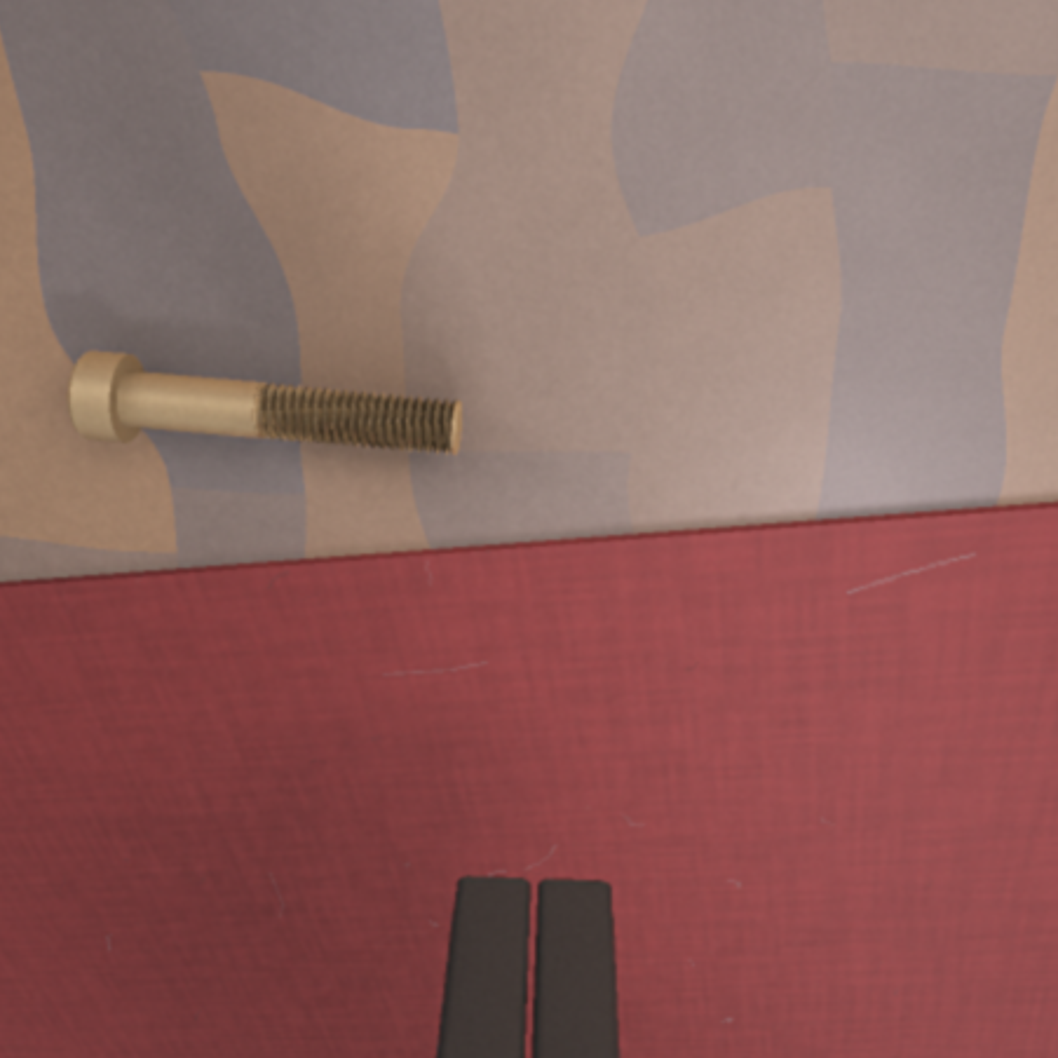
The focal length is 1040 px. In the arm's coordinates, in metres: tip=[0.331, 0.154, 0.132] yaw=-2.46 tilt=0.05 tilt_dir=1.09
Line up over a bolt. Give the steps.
Bolt: at (249, 409)
Spot straight below the gripper: (557, 655)
Error right in the picture ≈ -0.043 m
Error up in the picture ≈ 0.047 m
Picture right, in the arm's axes = (cos(yaw), sin(yaw)) = (cos(-2.46), sin(-2.46)) = (-0.777, -0.630)
Picture up, in the arm's axes = (-sin(yaw), cos(yaw)) = (0.630, -0.777)
Move = error right × picture right + error up × picture up = -0.043 × (-0.777, -0.630) + 0.047 × (0.630, -0.777) = (0.063, -0.009) m
Target = tip + move = (0.331, 0.154) + (0.063, -0.009) = (0.394, 0.145) m
Distance to move = √(0.063² + (-0.009)²) = 0.064 m
Lined up before moving (within 0.02 m)? 0.064 ≥ 0.02, so no
